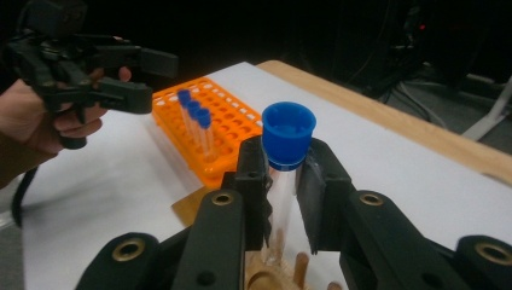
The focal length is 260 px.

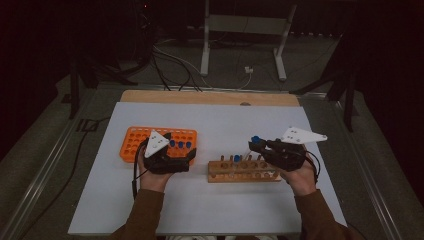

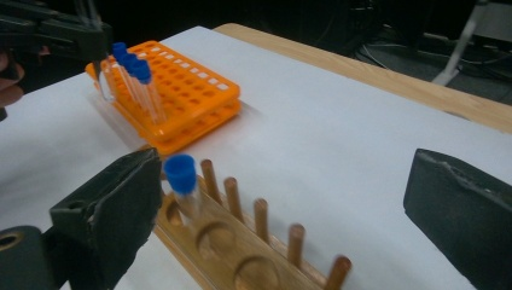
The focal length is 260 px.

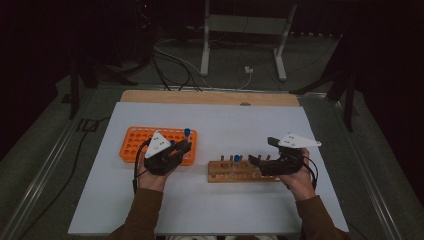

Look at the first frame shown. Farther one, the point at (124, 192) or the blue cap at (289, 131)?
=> the point at (124, 192)
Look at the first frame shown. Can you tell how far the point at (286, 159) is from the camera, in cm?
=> 7.8 centimetres, roughly.
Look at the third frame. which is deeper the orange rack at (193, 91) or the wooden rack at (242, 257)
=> The orange rack is deeper.
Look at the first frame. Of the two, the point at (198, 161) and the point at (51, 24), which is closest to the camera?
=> Looks like the point at (51, 24).
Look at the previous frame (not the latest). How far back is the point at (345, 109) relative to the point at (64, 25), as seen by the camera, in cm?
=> 16.6 centimetres.
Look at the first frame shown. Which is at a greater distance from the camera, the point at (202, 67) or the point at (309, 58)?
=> Probably the point at (309, 58).
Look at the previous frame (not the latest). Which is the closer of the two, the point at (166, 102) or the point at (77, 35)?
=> The point at (77, 35) is closer.
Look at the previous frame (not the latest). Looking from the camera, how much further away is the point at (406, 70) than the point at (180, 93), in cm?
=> Something like 126.0 centimetres.
